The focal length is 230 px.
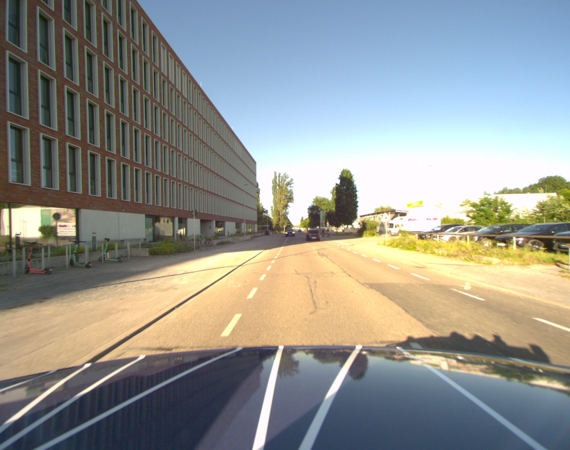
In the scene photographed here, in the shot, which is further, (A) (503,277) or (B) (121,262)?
(B) (121,262)

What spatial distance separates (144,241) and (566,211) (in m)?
44.4

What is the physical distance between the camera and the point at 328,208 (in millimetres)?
74464

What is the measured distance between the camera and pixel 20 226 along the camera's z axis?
1489 cm

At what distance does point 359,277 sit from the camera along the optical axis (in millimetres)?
8725

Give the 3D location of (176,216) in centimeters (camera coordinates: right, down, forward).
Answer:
(-1193, -90, 2518)

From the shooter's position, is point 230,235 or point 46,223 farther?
point 230,235

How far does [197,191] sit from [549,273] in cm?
3111

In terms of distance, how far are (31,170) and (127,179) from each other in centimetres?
664

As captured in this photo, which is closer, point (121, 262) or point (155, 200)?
point (121, 262)

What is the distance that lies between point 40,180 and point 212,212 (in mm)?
22878

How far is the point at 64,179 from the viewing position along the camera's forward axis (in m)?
13.5

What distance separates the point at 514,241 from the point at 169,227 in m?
26.8

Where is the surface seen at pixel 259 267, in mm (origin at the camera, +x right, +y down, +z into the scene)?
(-1233, 2010, 10751)

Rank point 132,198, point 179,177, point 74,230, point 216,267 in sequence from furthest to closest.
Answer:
1. point 179,177
2. point 132,198
3. point 74,230
4. point 216,267

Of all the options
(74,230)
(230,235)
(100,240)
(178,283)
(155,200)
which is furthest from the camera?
(230,235)

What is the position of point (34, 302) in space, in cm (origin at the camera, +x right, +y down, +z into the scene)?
(-614, 191, 551)

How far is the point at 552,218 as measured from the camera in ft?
90.6

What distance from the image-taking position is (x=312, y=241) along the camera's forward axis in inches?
1094

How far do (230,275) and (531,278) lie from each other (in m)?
10.5

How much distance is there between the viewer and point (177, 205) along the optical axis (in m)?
25.5

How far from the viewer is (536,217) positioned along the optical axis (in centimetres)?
2899

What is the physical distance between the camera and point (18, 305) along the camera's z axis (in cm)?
532
